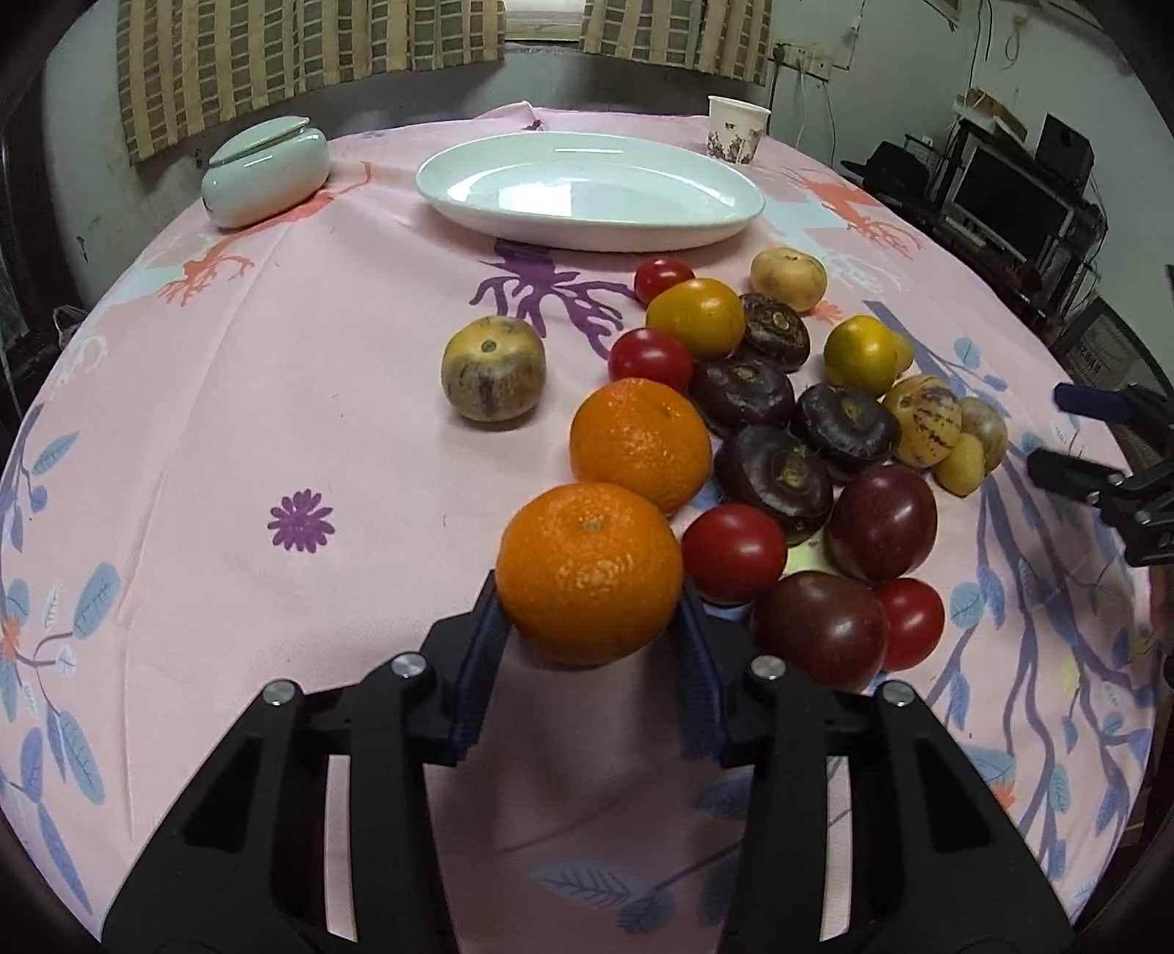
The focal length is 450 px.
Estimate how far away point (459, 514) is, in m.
0.140
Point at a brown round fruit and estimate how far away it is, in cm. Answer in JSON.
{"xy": [825, 624], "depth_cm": 9.2}
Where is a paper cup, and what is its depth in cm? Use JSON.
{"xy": [735, 124], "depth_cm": 36.3}
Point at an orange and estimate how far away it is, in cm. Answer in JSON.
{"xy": [588, 561], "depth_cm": 9.1}
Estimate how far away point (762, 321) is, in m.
0.188
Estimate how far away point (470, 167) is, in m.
0.305
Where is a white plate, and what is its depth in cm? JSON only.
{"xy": [560, 190], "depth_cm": 30.2}
